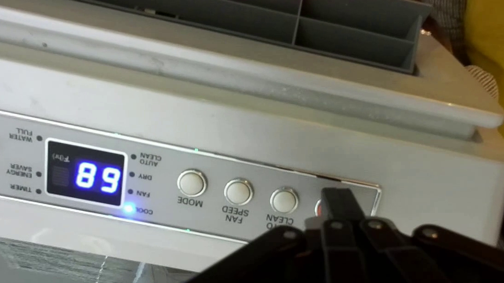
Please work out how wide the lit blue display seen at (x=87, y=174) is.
Roughly 41 mm
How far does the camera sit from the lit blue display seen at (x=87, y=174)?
Roughly 181 mm
